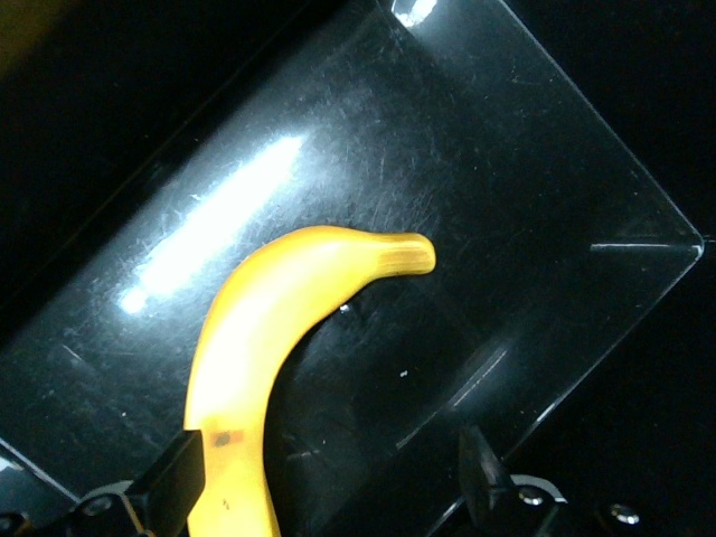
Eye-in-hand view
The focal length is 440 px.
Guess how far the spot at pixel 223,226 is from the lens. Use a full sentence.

The depth of the spot at pixel 223,226 is 19.3 centimeters.

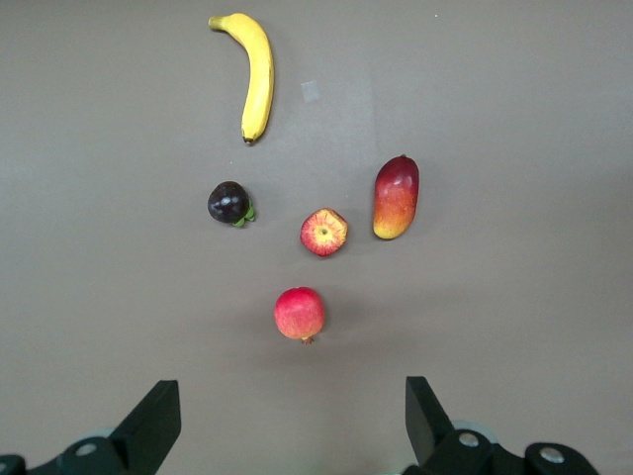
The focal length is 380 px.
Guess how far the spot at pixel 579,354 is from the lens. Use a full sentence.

The depth of the spot at pixel 579,354 is 61.4 centimeters.

